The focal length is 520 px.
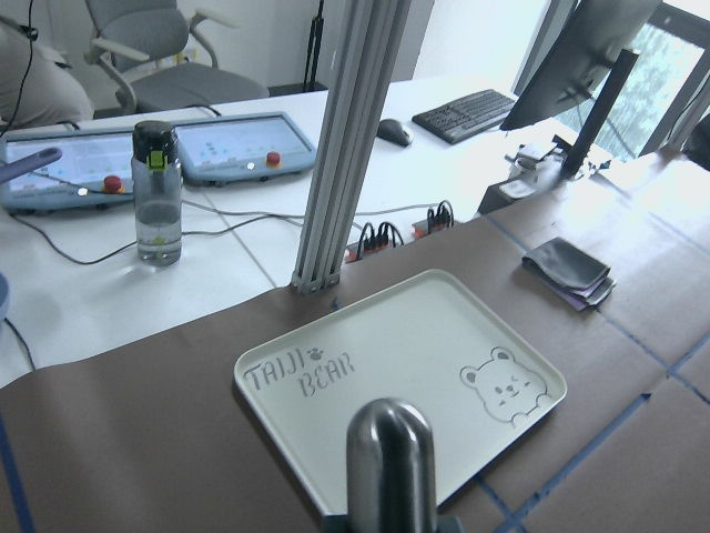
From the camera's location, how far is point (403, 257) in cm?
83.1

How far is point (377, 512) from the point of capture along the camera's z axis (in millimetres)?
132

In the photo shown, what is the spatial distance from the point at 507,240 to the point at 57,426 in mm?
727

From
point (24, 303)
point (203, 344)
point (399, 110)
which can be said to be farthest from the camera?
point (399, 110)

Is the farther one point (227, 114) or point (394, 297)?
point (227, 114)

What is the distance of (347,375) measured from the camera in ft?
2.08

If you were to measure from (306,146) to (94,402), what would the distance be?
28.13 inches

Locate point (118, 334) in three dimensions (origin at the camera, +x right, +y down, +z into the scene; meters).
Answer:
(-0.323, 0.089, 0.702)

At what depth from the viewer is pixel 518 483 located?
57.0 centimetres

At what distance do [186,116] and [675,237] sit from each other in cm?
105.6

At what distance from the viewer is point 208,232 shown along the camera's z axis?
2.915ft

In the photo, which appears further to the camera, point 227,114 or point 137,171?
point 227,114

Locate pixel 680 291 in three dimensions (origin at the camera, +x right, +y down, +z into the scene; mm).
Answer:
(565, 38, 894)

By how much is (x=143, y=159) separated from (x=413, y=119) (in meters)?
0.80

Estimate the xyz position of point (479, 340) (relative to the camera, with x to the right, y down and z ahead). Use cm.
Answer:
(17.3, 9.9, 72.0)

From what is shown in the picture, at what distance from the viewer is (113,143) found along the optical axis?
97.5cm

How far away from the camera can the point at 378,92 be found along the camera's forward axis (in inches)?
22.08

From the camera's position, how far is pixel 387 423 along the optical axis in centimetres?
13.8

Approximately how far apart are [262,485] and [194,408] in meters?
0.12

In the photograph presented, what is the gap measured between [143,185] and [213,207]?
21.6 cm

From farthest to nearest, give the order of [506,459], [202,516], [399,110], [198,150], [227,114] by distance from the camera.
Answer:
[399,110]
[227,114]
[198,150]
[506,459]
[202,516]

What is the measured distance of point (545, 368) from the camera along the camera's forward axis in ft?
2.29

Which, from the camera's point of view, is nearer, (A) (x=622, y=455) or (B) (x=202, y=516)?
(B) (x=202, y=516)
